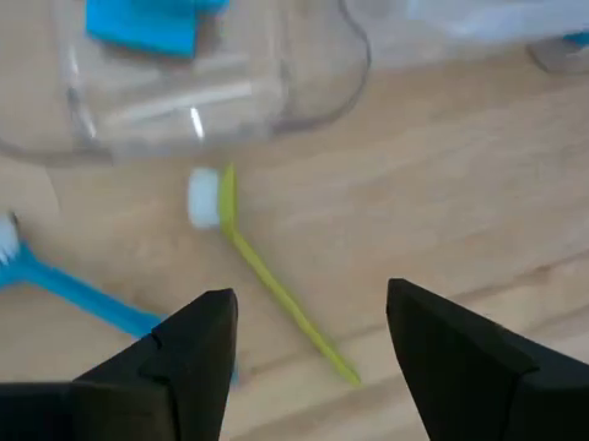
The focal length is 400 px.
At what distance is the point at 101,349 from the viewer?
0.864 ft

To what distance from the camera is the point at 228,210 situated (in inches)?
9.61

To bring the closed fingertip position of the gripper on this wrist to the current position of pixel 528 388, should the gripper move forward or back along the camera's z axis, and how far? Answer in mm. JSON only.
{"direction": "back", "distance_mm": 53}

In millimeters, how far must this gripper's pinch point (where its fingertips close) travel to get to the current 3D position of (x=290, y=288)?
187

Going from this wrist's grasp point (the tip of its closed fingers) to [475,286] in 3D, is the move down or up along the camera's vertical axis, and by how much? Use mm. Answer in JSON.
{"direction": "down", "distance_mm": 34}

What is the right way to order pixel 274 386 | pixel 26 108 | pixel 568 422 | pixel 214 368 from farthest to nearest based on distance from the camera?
pixel 274 386 → pixel 26 108 → pixel 214 368 → pixel 568 422

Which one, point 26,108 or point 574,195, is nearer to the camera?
point 26,108

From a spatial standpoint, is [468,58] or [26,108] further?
[468,58]

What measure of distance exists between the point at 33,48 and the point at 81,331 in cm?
18.6

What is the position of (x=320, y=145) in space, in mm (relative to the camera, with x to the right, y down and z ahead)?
(18, -54, 290)

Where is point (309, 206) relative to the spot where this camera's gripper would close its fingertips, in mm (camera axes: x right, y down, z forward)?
(7, -30, 182)

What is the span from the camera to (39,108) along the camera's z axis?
0.798 ft

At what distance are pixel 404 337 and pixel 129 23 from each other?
22.8 centimetres

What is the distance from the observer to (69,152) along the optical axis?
0.816 feet

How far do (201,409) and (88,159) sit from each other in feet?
0.75

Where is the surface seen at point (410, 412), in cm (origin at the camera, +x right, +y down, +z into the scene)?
(9.5, 15.9, 33.1)

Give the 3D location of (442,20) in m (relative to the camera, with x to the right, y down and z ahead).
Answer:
(0.110, -0.149, 0.302)

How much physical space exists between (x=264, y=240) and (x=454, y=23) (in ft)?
0.71

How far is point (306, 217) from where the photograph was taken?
29.2 centimetres

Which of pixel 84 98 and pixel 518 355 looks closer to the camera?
pixel 518 355

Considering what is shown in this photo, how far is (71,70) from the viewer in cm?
24.6

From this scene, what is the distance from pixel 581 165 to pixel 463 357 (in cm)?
35.2

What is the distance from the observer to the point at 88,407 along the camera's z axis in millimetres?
37

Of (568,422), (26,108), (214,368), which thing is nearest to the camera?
(568,422)

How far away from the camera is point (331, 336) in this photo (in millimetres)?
307

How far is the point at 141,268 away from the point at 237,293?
0.07 metres

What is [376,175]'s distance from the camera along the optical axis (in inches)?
11.90
